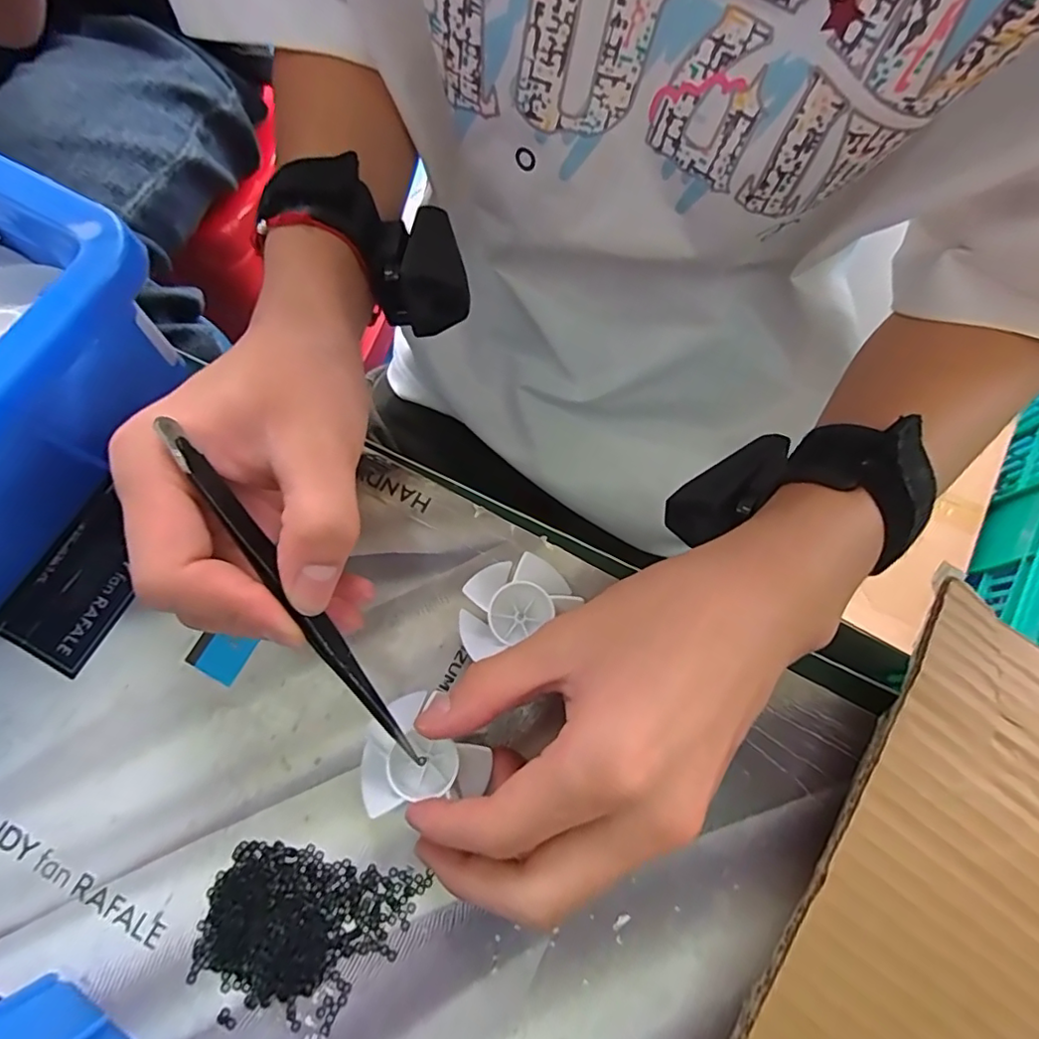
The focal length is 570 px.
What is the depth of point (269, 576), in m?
0.17
